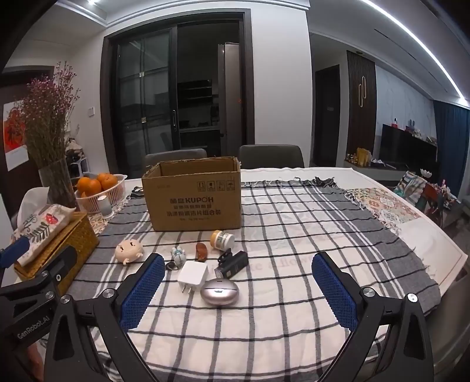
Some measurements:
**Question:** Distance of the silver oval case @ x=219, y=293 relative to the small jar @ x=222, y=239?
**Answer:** 127 millimetres

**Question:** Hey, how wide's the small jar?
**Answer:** 52 millimetres

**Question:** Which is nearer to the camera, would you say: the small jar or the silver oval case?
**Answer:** the silver oval case

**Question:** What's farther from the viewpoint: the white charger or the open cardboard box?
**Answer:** the open cardboard box

